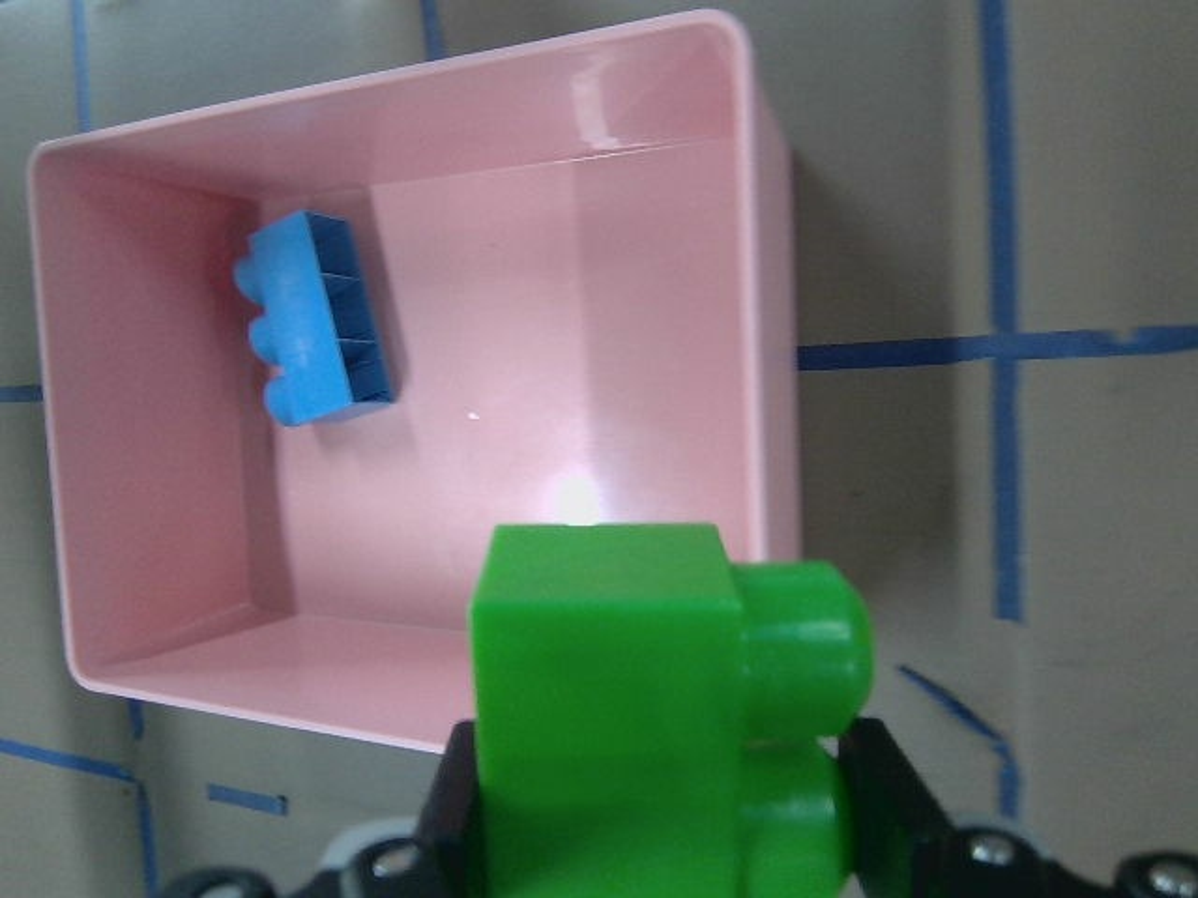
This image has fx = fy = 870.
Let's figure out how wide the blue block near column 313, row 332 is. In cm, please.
5.9 cm
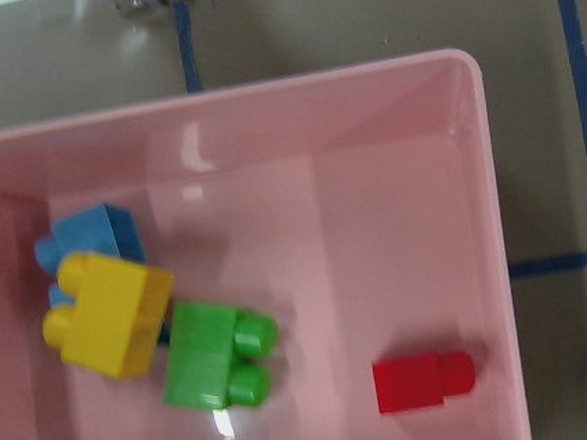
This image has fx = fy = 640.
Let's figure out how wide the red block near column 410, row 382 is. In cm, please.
2.9 cm
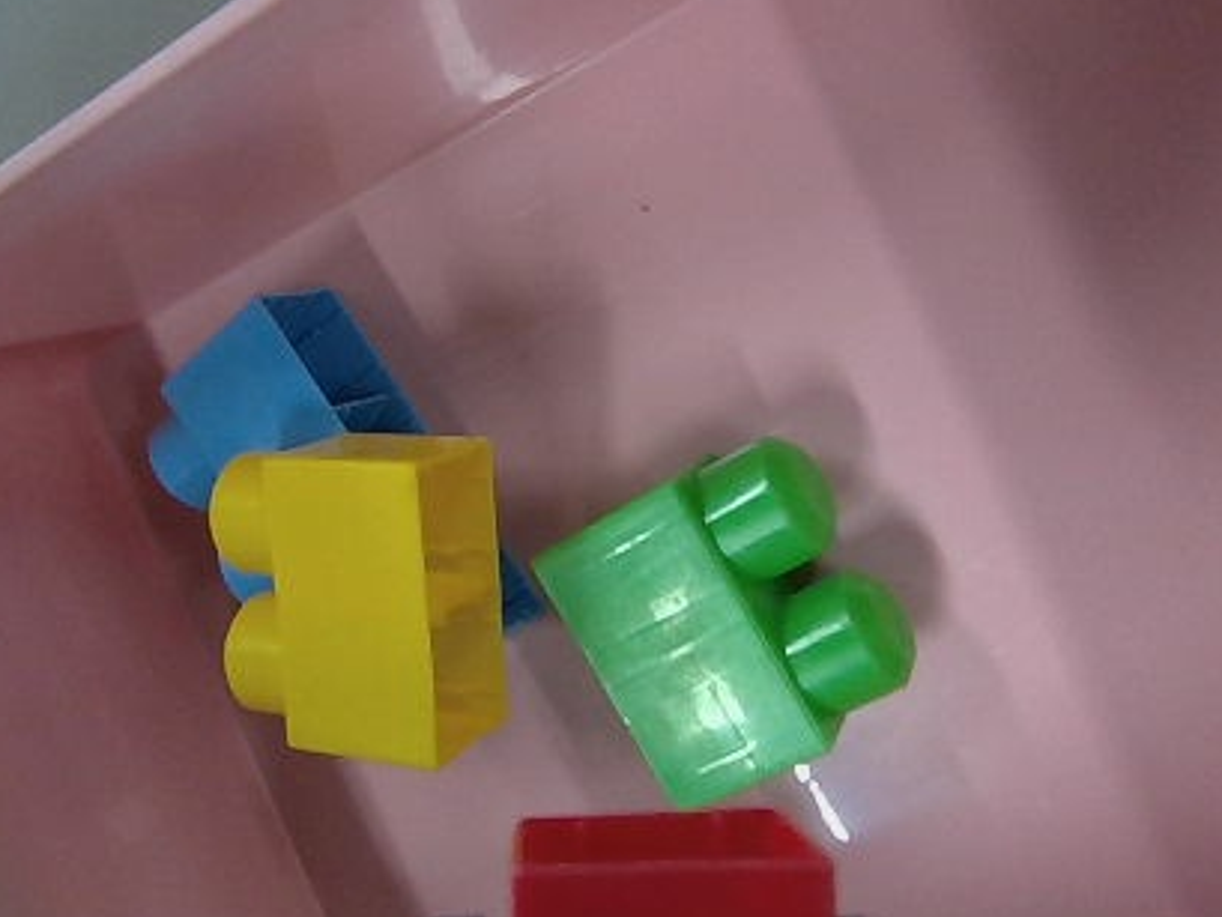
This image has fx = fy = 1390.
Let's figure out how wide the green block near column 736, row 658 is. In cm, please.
5.1 cm
